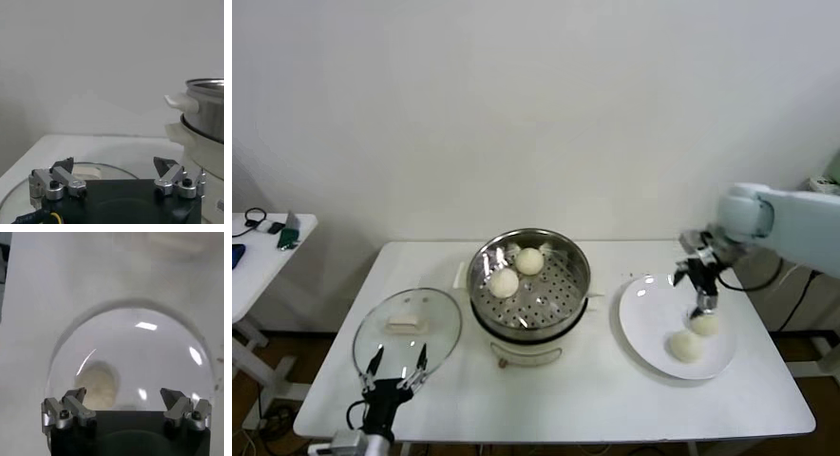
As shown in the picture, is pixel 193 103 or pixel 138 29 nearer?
pixel 193 103

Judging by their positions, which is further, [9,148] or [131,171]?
[9,148]

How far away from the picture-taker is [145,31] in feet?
2.007

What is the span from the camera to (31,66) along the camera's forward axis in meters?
0.653

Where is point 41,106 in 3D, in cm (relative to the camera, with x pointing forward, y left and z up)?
(68.9, 24.8, 2.0)

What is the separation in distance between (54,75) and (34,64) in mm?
77

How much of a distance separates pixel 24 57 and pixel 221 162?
0.624m

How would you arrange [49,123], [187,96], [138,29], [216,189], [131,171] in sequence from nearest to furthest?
1. [216,189]
2. [187,96]
3. [131,171]
4. [138,29]
5. [49,123]

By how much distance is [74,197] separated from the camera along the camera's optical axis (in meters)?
0.155

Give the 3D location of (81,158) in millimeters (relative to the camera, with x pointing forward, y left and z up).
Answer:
(542, 83, -127)

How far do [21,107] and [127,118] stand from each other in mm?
374

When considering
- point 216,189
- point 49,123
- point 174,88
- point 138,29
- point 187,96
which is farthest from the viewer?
point 49,123

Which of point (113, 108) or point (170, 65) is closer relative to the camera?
point (170, 65)

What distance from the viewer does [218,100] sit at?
283 millimetres

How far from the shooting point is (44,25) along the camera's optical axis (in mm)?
617

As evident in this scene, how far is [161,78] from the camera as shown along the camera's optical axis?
0.649 metres

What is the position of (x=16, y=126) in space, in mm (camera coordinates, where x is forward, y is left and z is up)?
(713, 350, -54)

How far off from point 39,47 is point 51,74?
0.091 m

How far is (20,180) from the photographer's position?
43.4 cm

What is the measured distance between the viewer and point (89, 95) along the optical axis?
67.2 centimetres

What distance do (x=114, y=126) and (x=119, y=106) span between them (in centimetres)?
7.1

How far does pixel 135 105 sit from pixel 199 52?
0.255 metres

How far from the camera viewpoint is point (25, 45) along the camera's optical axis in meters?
0.635
